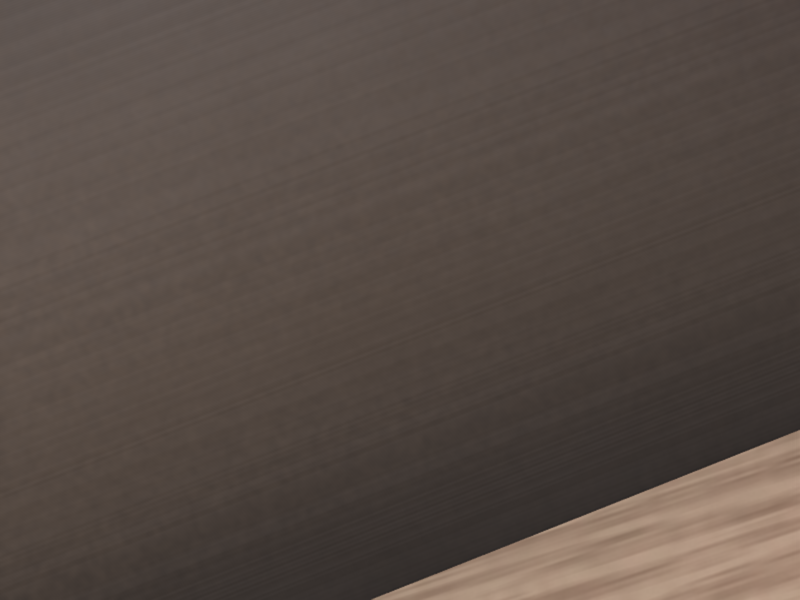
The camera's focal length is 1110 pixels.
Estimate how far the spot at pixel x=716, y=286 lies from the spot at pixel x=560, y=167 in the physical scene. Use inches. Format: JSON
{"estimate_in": 2.0}
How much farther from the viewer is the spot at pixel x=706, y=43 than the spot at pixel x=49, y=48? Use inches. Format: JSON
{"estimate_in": 1.1}
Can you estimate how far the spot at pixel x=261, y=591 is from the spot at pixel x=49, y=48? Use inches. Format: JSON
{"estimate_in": 5.2}
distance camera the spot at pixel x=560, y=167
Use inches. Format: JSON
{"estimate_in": 8.1}
